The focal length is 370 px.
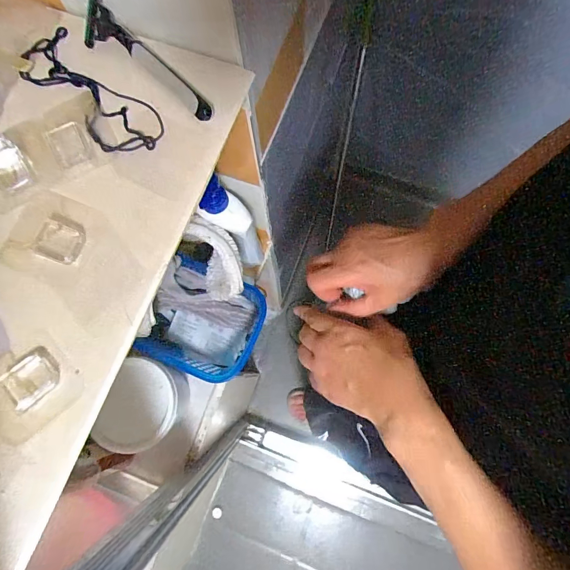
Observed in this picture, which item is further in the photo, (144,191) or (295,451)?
(295,451)

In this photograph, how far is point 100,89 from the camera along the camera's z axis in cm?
28.0

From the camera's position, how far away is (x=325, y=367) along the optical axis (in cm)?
37.4

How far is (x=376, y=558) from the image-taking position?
1.16 m

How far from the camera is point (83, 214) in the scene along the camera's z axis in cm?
26.1

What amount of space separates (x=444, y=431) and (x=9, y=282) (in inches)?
13.32

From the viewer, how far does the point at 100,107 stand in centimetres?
27.6

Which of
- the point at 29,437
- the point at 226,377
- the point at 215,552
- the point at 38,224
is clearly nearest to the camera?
the point at 29,437

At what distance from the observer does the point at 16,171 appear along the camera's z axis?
0.26 metres

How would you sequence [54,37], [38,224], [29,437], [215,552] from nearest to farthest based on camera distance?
[29,437] < [38,224] < [54,37] < [215,552]

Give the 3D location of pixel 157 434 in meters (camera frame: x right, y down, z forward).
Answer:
(-0.173, 0.203, 0.503)

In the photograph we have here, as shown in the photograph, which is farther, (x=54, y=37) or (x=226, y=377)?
(x=226, y=377)

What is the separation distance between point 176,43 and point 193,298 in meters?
0.36

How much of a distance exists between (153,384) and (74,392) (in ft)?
0.98

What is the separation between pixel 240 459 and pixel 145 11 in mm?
1234

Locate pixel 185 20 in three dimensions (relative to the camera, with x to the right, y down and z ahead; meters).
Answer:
(-0.072, -0.192, 0.268)

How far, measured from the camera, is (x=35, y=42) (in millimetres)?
285

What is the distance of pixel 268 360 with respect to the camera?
1.32 metres

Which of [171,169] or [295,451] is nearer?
[171,169]

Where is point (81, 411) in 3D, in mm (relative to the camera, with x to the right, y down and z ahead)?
(-126, 78, 228)

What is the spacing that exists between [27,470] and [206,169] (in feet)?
0.72

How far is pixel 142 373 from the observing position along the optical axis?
0.52 meters

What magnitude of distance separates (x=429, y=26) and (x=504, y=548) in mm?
851
